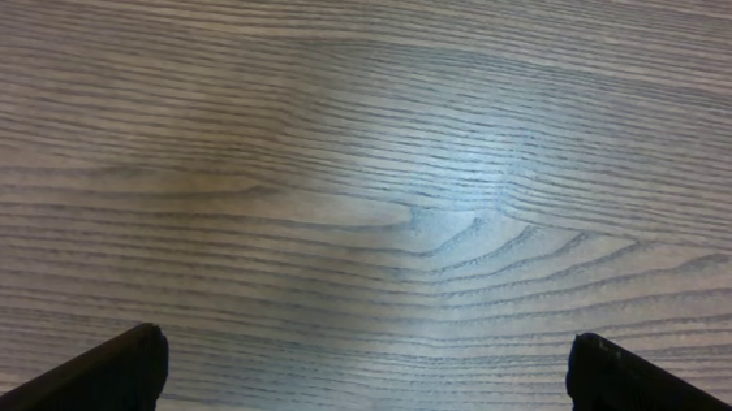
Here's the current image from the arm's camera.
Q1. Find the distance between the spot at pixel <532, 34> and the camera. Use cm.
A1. It's roughly 23.1 centimetres from the lens.

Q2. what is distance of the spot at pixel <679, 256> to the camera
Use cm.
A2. 23.9 centimetres.

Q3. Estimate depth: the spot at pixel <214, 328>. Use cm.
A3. The depth is 22.9 centimetres.

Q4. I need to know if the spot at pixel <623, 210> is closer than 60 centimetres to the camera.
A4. Yes

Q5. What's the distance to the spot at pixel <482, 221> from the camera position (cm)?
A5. About 23.4 centimetres from the camera.

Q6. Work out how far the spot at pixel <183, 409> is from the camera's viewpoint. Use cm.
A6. It's about 23.0 centimetres away.

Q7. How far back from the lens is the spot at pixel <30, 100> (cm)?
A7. I'd say 22.1 centimetres.

